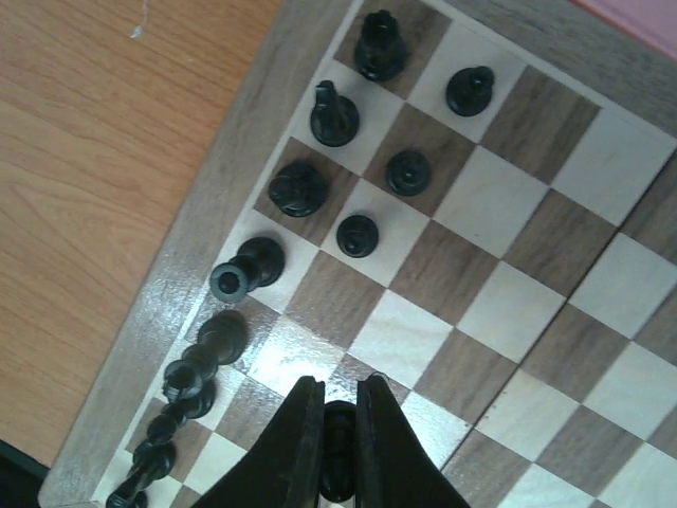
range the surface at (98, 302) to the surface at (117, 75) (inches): 4.1
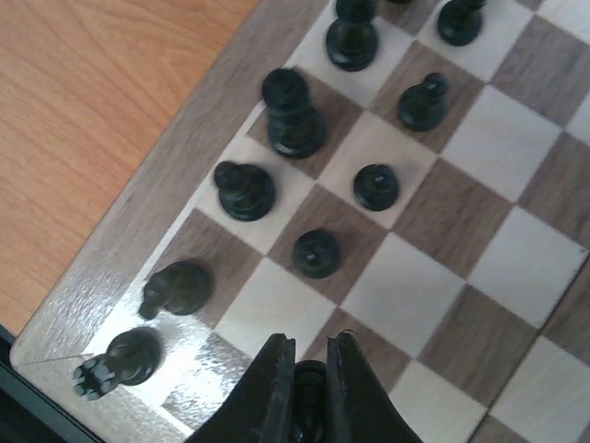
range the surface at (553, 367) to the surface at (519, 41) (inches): 4.3
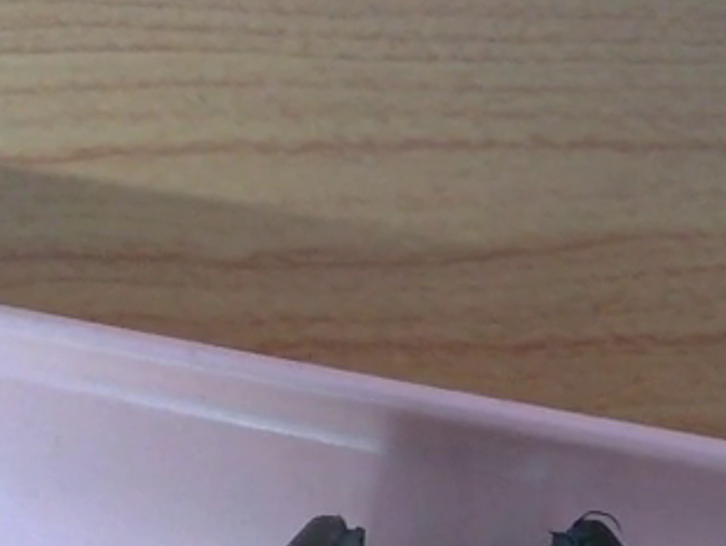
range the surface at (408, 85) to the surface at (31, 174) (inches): 1.9
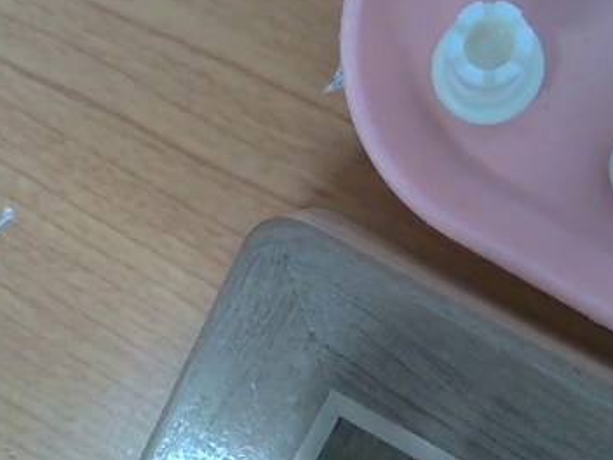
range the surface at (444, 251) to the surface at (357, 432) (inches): 1.4
